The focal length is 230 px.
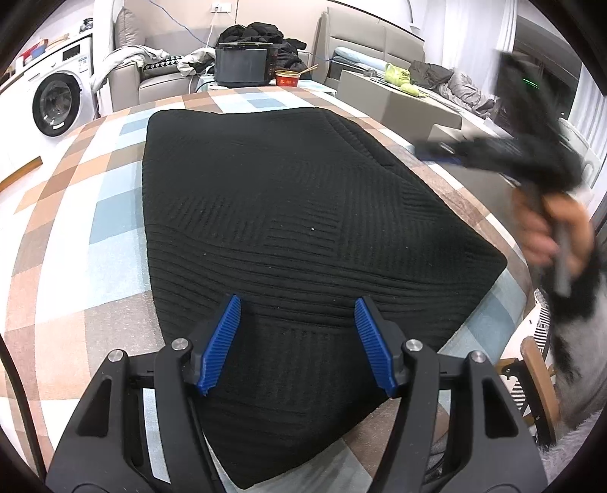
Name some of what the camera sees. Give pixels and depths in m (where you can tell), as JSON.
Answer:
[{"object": "red bowl", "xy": [286, 78], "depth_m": 1.003}, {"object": "black appliance", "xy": [242, 66], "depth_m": 0.882}, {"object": "black ribbed knit garment", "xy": [288, 227], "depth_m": 0.174}, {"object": "wooden chair", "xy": [539, 382]}, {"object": "washing machine", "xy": [57, 103]}, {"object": "grey box", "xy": [395, 98], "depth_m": 0.713}]

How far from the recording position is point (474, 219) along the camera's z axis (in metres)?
0.284

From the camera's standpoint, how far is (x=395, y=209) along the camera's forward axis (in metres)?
0.204

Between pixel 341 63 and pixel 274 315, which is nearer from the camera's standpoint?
pixel 274 315

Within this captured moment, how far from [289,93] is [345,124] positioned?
13.25 inches

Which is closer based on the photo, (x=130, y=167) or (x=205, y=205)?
(x=205, y=205)

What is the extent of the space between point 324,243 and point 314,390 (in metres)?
0.100

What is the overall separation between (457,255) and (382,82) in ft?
3.216

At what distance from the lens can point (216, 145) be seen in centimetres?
24.1

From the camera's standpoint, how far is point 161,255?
14.1cm

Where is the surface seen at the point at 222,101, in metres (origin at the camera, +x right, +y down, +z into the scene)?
(-0.173, -0.316, 0.452)

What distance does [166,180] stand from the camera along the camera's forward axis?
19.0 cm

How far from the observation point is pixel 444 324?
0.137 metres

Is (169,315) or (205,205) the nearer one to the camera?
(169,315)

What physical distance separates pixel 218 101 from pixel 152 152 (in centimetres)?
31.7

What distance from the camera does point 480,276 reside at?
6.44 inches

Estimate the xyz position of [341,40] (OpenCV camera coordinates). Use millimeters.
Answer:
(500, -2266, 1908)

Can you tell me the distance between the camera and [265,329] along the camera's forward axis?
0.127 m
